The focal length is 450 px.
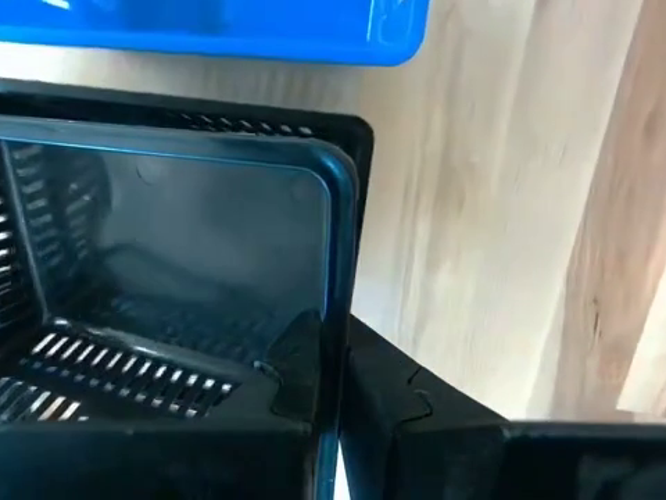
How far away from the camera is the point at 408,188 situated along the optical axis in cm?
24.1

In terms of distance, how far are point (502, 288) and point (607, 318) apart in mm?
56

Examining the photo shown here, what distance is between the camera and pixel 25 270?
0.610 feet

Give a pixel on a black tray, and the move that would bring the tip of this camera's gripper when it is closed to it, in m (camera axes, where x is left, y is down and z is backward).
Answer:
(110,279), offset (0.101, -0.007, -0.085)

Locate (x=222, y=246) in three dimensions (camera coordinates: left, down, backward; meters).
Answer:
(0.045, -0.001, -0.181)

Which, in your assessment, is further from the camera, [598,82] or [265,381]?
[598,82]

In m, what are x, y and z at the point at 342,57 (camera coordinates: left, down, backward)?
(-0.002, -0.055, -0.130)

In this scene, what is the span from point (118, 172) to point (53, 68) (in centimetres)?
11.5

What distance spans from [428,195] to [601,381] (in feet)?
0.46

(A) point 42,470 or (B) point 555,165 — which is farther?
(B) point 555,165

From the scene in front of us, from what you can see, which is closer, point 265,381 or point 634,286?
point 265,381

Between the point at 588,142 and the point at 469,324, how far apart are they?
0.11 meters

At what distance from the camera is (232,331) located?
18.9cm

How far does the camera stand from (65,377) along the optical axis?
170 mm

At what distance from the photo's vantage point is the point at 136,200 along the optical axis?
0.18m

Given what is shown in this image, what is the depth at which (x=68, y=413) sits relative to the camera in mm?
156

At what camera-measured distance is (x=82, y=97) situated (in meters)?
0.14

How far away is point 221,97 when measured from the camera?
23.7 centimetres
